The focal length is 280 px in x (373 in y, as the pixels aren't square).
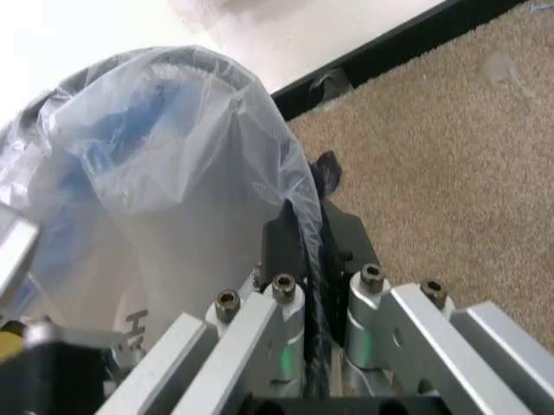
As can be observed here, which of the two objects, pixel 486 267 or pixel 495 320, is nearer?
pixel 495 320

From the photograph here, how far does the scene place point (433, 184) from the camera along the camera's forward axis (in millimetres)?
359

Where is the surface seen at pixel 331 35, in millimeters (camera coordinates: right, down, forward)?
(87, -199, 420)

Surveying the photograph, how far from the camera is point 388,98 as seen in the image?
439 millimetres

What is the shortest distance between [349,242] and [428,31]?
1.425ft

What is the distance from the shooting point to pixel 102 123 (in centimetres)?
15.7

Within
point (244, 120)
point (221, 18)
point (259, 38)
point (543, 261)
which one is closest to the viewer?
point (244, 120)

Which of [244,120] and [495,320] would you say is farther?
[244,120]

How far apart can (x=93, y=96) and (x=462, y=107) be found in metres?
0.427

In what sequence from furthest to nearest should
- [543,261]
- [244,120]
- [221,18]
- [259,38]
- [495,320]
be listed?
[259,38], [221,18], [543,261], [244,120], [495,320]

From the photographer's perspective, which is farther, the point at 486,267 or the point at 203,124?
the point at 486,267

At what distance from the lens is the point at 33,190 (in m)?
0.163

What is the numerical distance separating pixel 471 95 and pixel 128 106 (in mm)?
425

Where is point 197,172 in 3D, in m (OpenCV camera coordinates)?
(-0.040, -0.015, 0.149)

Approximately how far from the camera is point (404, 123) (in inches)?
16.14

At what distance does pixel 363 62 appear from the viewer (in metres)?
0.447

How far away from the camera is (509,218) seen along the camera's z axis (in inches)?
12.05

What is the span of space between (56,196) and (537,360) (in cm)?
21.8

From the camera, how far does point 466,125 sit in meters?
0.368

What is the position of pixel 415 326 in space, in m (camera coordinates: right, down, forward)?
(0.035, 0.021, 0.069)

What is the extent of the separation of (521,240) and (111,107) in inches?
15.16

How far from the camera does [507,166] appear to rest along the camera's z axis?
1.068ft

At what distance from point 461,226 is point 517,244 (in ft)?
0.168
